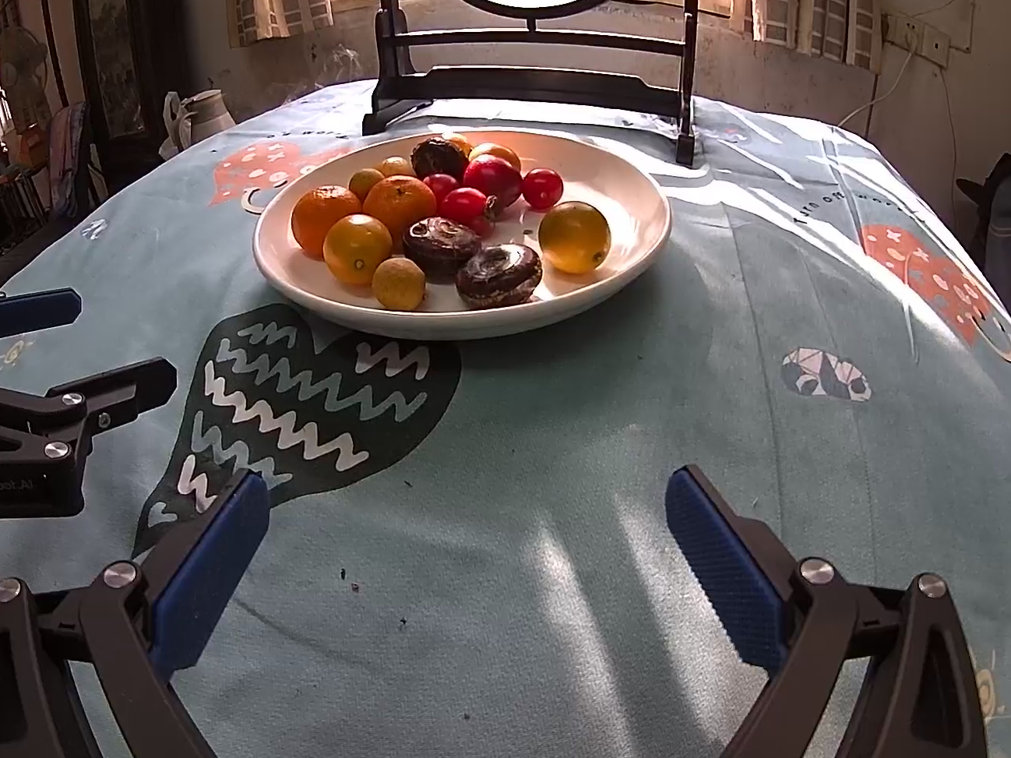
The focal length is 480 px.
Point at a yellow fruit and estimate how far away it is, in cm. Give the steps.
Position in the image: (396, 282)
Edge pixels: (372, 284), (425, 284)
Size in pixels = 425 - 372 = 53 px
Physical size: about 2.6 cm
Distance = focal length * physical size / size in pixels = 480 * 2.6 / 53 = 23.5 cm
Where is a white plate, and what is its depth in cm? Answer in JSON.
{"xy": [600, 177], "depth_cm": 33.4}
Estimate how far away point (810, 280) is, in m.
0.235
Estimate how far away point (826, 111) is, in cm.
79.2
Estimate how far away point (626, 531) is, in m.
0.148
